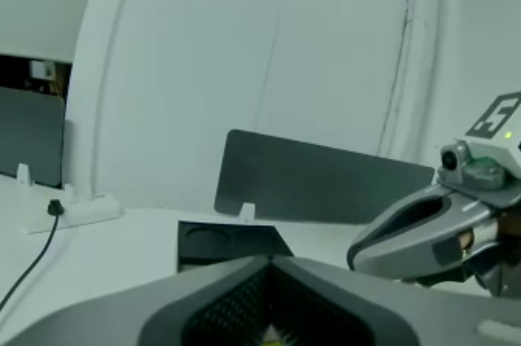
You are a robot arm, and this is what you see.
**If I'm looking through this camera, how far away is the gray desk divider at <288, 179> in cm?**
64.7

